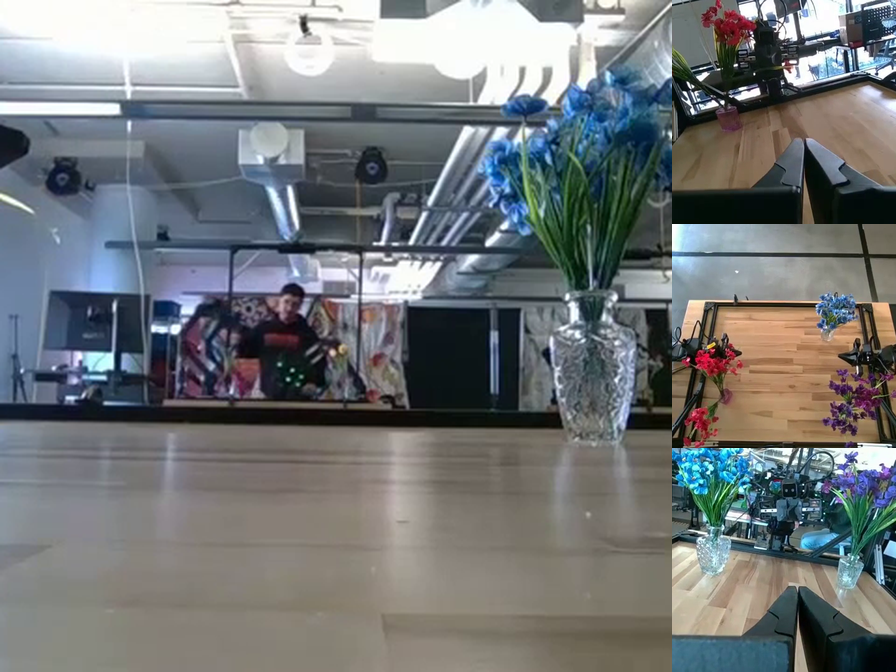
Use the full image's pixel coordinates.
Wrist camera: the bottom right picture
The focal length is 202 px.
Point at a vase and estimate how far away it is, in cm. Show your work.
Location: (850, 571)
Edge pixels: (847, 588), (852, 555)
Span in pixels = sqrt((852 - 847)**2 + (588 - 555)**2) = 33 px
Real span ~ 9.5 cm
Distance from the camera = focal length * real span / span in pixels = 202 * 9.5 / 33 = 58.2 cm
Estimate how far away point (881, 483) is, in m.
0.451
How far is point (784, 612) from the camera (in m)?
0.073
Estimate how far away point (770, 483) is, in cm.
61.4
